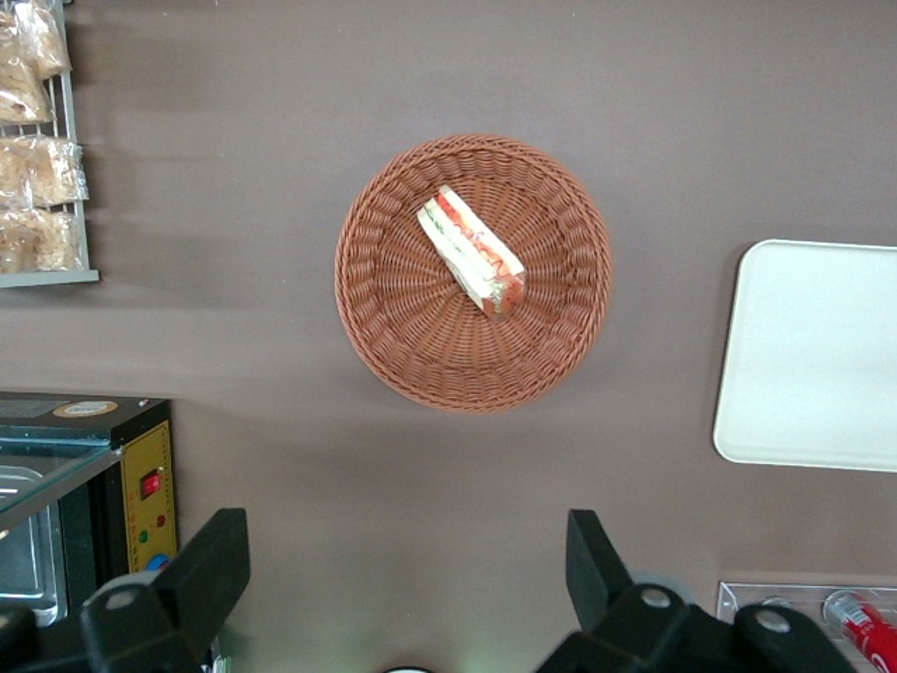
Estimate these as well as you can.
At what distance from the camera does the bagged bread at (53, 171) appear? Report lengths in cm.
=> roughly 60.0 centimetres
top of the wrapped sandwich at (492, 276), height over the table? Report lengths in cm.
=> roughly 12.6 centimetres
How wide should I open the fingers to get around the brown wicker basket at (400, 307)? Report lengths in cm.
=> roughly 28.9 centimetres
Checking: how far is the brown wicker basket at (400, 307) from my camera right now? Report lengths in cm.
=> roughly 62.5 centimetres
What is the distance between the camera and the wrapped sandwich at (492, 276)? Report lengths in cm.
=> roughly 50.9 centimetres
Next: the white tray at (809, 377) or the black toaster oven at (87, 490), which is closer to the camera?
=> the black toaster oven
